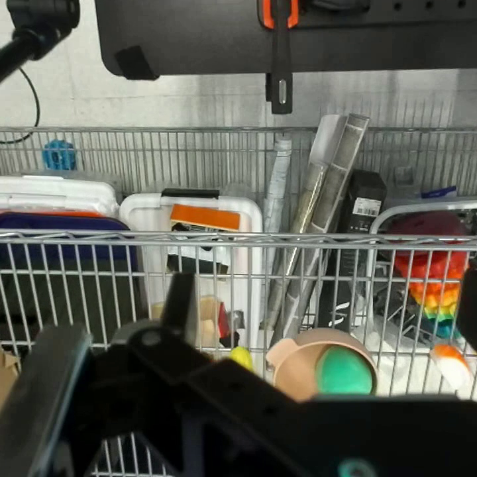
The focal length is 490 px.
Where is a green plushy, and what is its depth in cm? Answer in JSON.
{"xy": [342, 371], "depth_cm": 55.1}
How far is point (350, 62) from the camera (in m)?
0.440
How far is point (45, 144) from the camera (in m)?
1.233
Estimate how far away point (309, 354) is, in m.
0.588
